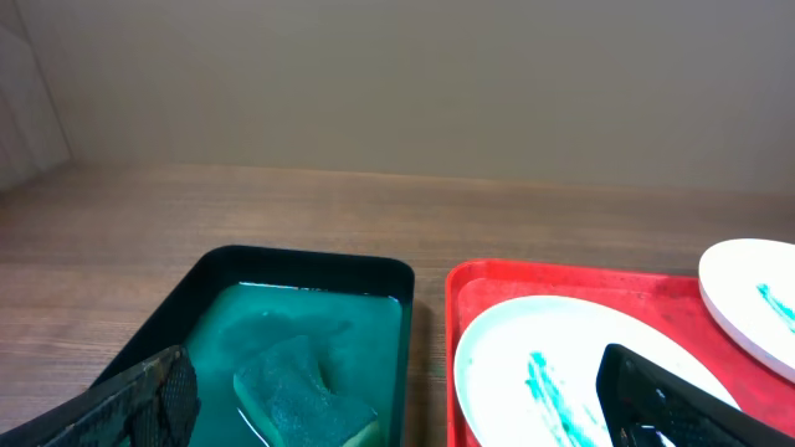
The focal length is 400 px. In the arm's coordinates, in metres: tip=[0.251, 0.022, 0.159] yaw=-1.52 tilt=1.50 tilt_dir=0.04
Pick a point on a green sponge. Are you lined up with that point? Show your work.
Green sponge: pixel (302, 416)
Where the gripper would land if lowered vertically: below the image
Error right in the image ≈ -0.049 m
Error up in the image ≈ 0.082 m
Image right, in the arm's axes = (cos(yaw), sin(yaw)) = (cos(-1.52), sin(-1.52)) = (0.051, -0.999)
Image up, in the arm's axes = (-sin(yaw), cos(yaw)) = (0.999, 0.051)
Move = error right × image right + error up × image up = -0.049 × (0.051, -0.999) + 0.082 × (0.999, 0.051) = (0.079, 0.053) m
New position = tip + move = (0.251, 0.022) + (0.079, 0.053) = (0.330, 0.075) m
Length of the move = √(0.079² + 0.053²) = 0.095 m
Lined up (within 0.02 m)? 0.095 ≥ 0.02, so no
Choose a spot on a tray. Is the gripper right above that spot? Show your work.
Tray: pixel (658, 298)
Where the gripper would land if lowered vertically: below the image
Error right in the image ≈ 0.259 m
Error up in the image ≈ 0.230 m
Image right, in the arm's axes = (cos(yaw), sin(yaw)) = (cos(-1.52), sin(-1.52)) = (0.051, -0.999)
Image up, in the arm's axes = (-sin(yaw), cos(yaw)) = (0.999, 0.051)
Move = error right × image right + error up × image up = 0.259 × (0.051, -0.999) + 0.230 × (0.999, 0.051) = (0.243, -0.247) m
New position = tip + move = (0.251, 0.022) + (0.243, -0.247) = (0.494, -0.225) m
Length of the move = √(0.243² + (-0.247)²) = 0.346 m
Lined up (within 0.02 m)? 0.346 ≥ 0.02, so no
